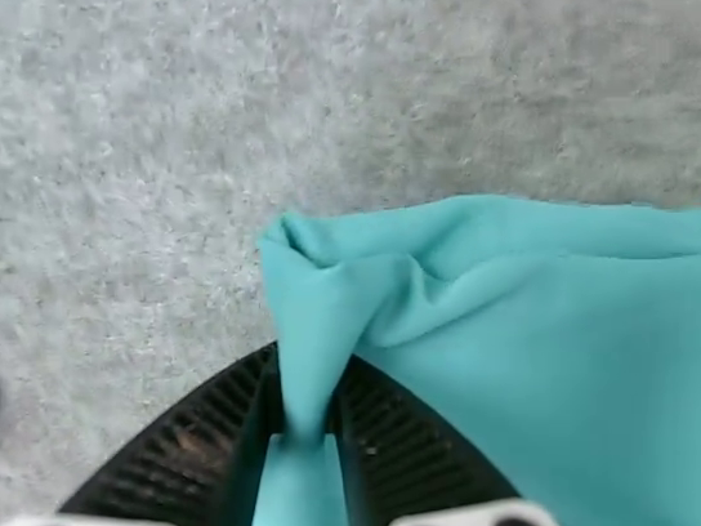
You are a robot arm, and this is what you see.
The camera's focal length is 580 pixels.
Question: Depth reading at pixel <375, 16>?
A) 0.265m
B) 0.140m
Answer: B

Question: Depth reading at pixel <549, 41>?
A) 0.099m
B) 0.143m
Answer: B

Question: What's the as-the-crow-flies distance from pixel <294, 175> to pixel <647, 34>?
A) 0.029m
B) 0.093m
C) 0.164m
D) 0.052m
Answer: B

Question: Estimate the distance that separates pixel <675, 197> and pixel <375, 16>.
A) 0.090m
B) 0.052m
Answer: A

